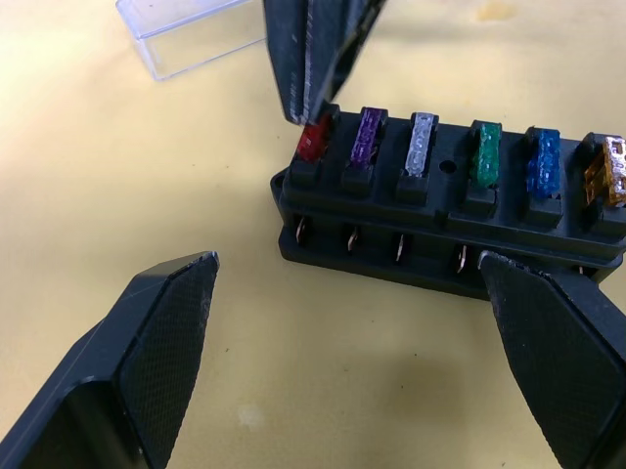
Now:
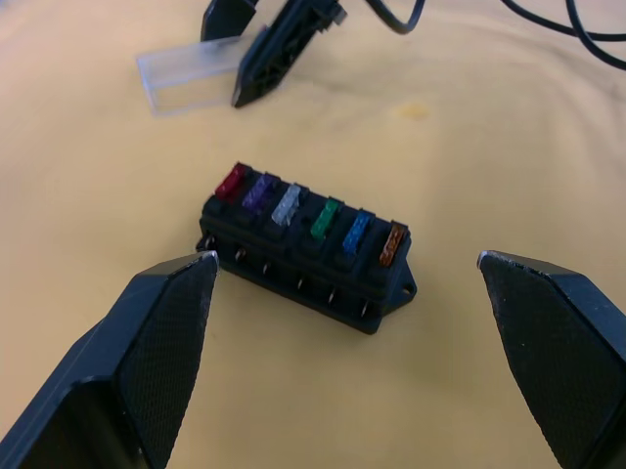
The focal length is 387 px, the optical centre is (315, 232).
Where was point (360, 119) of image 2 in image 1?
[430, 34]
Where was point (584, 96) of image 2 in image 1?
out of view
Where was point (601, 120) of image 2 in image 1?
out of view
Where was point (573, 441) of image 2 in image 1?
on the gripper
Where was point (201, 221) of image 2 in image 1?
[282, 203]
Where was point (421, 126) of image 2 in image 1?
[513, 25]
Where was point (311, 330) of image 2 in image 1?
[488, 331]
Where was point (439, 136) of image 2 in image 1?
[544, 31]
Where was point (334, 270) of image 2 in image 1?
[529, 229]
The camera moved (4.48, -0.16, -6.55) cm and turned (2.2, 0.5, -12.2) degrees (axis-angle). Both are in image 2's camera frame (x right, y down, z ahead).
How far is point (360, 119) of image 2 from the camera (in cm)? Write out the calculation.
Same point in image 1: (430, 34)
Lens distortion: small
With the camera's turn undone = (430, 34) rotated by (-2.2, -0.5, 12.2) degrees = (461, 80)
Disparity in x = 461 − 360 = 101 px
Pixels from centre = 461 − 315 = 146 px
Depth = (focal length × move right − pixels from centre × move ahead) / disparity = (387 × 4.48 − 146 × (-6.55)) / 101 = (1733.76 − (-956.3)) / 101 = 2690.06 / 101 = 26.6 cm
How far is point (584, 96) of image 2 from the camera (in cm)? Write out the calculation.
Same point in image 1: out of view, so can't triangulate
Depth by eye ≈ 28.7 cm
